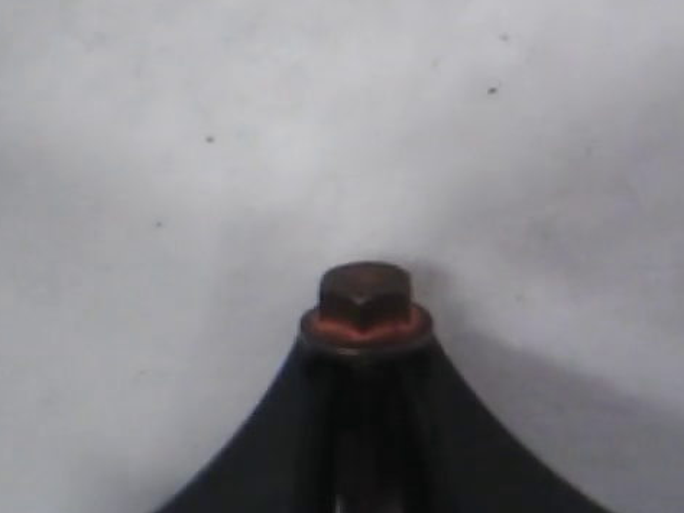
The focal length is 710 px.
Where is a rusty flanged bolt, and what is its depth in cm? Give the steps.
Pixel: (365, 296)
Edges: (320, 297), (411, 297)
Span in the image = 411 - 320 = 91 px
Actual span: about 1.3 cm
Depth = focal length * actual span / span in the image = 710 * 1.3 / 91 = 10.1 cm
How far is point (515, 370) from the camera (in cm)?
11.7
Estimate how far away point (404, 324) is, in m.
0.102
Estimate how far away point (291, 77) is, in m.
0.114
